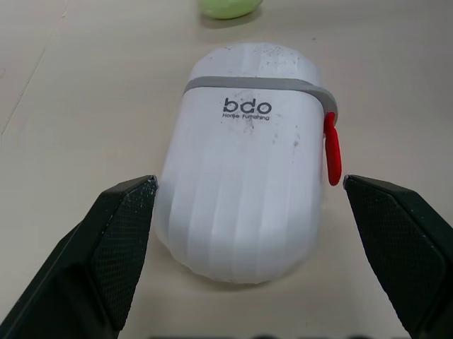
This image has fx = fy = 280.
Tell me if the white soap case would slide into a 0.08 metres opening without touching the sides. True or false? true
